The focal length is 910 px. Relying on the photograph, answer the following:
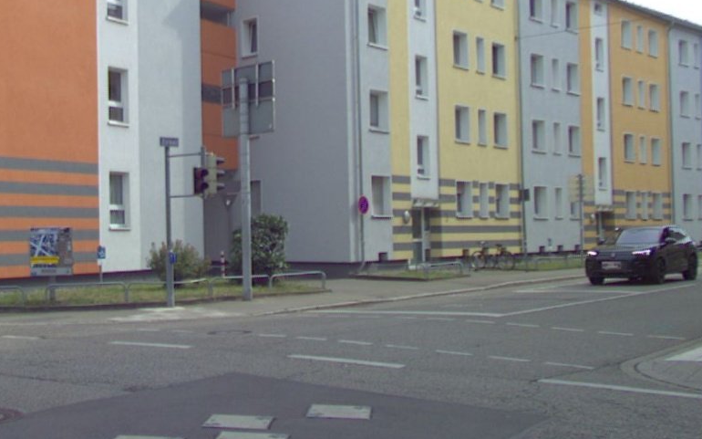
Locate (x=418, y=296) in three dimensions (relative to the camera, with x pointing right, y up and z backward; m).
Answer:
(1.73, -2.05, -26.18)

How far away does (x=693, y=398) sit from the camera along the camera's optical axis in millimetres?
9730

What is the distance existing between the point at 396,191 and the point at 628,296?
901 centimetres

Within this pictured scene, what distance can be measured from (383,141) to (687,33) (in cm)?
3046

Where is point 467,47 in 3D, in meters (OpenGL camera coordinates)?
(4.22, 6.38, -36.56)

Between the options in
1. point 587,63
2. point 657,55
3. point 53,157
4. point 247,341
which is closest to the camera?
point 247,341

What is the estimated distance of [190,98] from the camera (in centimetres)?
2690

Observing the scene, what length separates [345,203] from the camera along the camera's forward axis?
96.6 ft

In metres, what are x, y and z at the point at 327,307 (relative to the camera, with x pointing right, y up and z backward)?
(-0.61, -2.03, -22.14)

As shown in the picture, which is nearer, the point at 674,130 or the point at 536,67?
the point at 536,67

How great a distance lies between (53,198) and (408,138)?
14481mm

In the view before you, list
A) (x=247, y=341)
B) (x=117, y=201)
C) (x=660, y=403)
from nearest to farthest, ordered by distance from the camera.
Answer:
1. (x=660, y=403)
2. (x=247, y=341)
3. (x=117, y=201)

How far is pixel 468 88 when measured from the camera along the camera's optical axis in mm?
36392

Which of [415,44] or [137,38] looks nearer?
[137,38]

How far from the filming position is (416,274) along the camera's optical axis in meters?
33.6

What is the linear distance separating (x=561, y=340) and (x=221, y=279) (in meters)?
15.0

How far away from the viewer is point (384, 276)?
102 feet

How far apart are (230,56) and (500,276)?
503 inches

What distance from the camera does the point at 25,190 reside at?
20.9 meters

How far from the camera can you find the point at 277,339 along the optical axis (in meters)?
14.4

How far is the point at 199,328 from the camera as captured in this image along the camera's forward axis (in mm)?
17786

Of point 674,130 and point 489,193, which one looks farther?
point 674,130

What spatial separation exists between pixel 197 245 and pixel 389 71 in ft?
30.7
